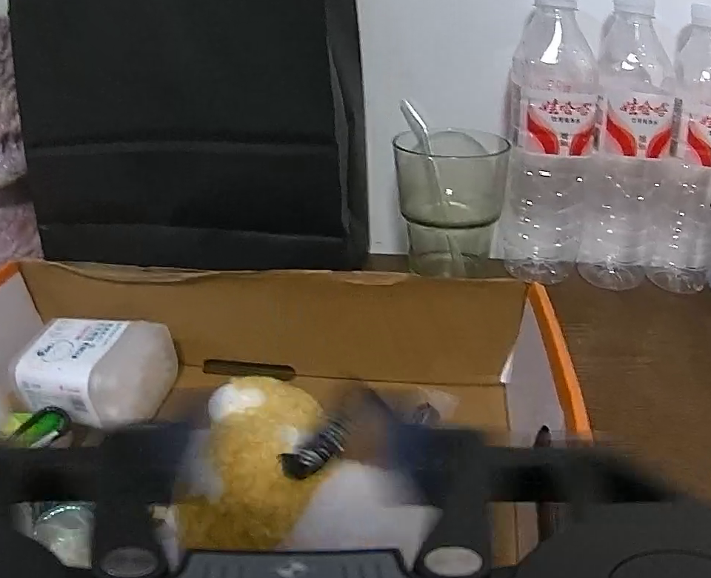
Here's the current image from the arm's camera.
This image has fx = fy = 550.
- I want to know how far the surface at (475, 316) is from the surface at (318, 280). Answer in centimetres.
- That's roughly 8.6 cm.
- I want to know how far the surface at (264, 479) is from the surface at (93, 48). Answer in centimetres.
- That's roughly 30.9 cm.
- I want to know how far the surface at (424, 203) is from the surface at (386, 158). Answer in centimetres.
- That's roughly 8.1 cm.
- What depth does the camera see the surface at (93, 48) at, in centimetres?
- It's 32.1 cm away.
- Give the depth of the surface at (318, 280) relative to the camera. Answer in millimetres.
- That's 293 mm.
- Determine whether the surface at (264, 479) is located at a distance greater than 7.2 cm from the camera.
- Yes.
